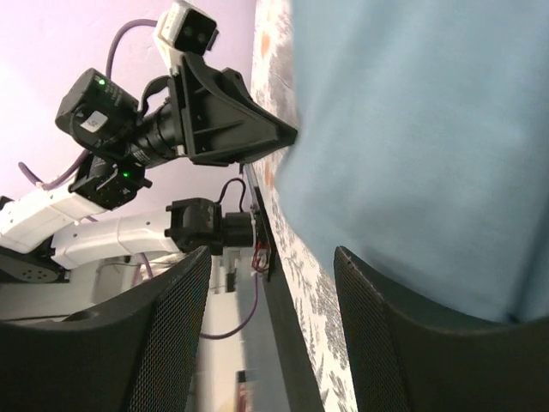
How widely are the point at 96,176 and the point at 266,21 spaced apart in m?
0.355

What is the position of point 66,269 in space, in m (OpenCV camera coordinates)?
(-0.339, 0.097, 0.543)

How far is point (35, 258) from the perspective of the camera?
508 millimetres

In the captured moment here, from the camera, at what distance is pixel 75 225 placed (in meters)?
0.536

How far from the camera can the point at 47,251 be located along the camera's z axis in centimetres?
51.9

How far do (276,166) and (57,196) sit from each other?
285 millimetres

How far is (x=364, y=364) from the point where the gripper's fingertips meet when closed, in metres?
0.064

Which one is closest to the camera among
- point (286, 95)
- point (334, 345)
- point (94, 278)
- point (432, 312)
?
point (432, 312)

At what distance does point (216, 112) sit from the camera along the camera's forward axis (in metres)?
0.305

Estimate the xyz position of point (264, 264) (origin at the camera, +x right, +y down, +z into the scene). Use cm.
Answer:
(-1.6, 8.7, 53.5)

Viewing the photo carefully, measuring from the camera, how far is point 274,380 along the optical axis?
0.499m

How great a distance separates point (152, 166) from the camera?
38.4cm

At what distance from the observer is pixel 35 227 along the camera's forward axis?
1.503 ft

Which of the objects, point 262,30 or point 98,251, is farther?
point 262,30

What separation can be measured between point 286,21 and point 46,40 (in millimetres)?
540

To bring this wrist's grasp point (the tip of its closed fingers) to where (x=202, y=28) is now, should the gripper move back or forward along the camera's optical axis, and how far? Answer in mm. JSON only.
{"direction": "forward", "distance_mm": 191}

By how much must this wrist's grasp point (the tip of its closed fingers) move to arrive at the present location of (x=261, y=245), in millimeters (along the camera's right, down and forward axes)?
(-21, 39, 411)

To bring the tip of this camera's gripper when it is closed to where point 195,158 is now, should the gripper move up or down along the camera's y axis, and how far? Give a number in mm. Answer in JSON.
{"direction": "up", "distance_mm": 66}

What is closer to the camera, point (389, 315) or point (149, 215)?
point (389, 315)

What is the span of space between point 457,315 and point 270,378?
1.734 feet

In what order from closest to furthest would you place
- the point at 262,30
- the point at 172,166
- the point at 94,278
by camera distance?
the point at 262,30 → the point at 172,166 → the point at 94,278

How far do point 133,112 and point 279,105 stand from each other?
0.188 m

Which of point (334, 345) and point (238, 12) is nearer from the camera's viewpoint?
point (334, 345)

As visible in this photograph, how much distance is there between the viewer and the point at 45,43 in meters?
0.657

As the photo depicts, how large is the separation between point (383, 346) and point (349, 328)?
0.125 ft

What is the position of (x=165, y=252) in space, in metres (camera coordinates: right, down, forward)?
(-0.186, 0.073, 0.570)

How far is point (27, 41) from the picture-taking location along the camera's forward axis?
65.0cm
